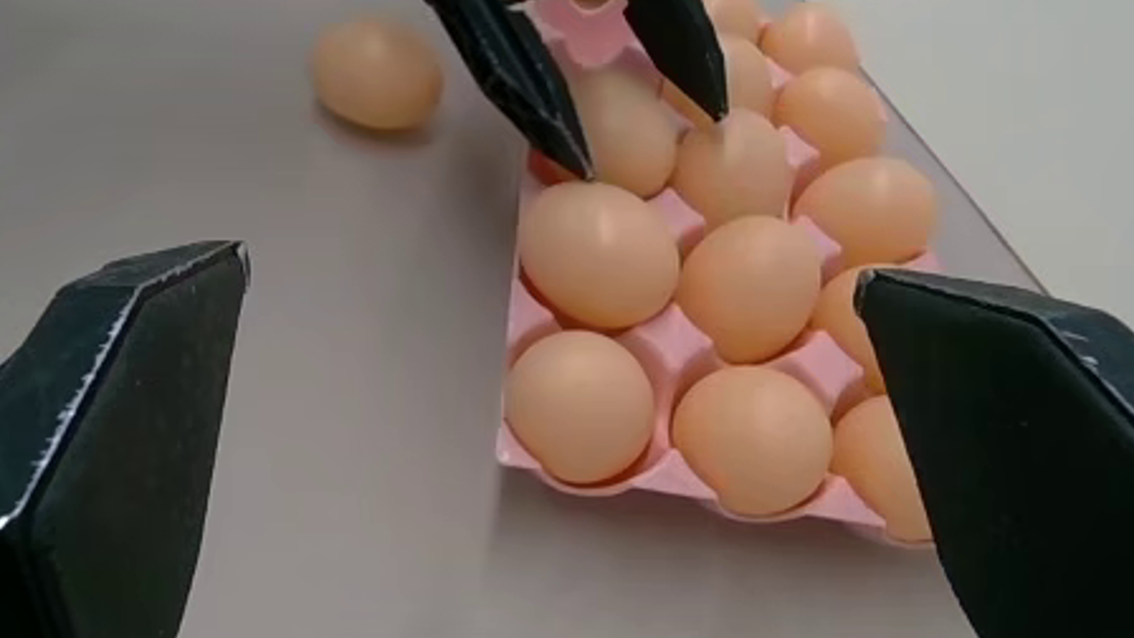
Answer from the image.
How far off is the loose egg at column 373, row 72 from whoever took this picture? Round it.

34 centimetres

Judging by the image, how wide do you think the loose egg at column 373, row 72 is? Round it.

5 centimetres

